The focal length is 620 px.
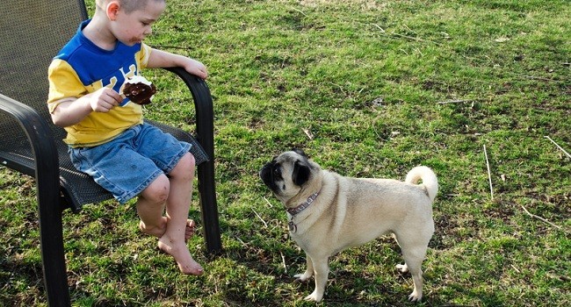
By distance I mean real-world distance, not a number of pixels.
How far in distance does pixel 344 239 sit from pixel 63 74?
171 cm

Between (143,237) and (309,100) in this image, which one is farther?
(309,100)

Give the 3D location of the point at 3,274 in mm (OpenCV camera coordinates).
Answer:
(-1609, 695, 3516)

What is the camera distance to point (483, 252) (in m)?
3.93

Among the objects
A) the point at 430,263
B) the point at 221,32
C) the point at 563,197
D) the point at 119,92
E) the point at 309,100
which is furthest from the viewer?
the point at 221,32

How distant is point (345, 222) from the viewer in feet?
11.1

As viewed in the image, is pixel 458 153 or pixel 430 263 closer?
pixel 430 263

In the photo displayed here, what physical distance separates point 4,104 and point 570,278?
3302 mm

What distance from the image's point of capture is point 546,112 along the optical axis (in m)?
5.58

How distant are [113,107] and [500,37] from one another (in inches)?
212

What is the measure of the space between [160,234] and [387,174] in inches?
75.0

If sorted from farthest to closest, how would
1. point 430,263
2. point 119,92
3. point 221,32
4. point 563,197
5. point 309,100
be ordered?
point 221,32 → point 309,100 → point 563,197 → point 430,263 → point 119,92

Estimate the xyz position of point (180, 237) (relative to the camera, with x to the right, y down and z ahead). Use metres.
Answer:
(-0.58, 0.47, 3.42)

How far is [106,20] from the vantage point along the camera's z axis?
3.06 m

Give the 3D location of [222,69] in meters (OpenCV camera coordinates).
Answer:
(-0.62, -0.82, 6.03)

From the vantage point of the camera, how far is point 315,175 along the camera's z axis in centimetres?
339

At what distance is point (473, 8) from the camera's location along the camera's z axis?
7.90 m

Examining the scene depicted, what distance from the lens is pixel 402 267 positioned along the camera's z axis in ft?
12.4

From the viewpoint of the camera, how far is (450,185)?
456 centimetres

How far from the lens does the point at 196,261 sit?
3.61m

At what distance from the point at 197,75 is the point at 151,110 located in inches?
76.2

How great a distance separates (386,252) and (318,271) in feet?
2.15
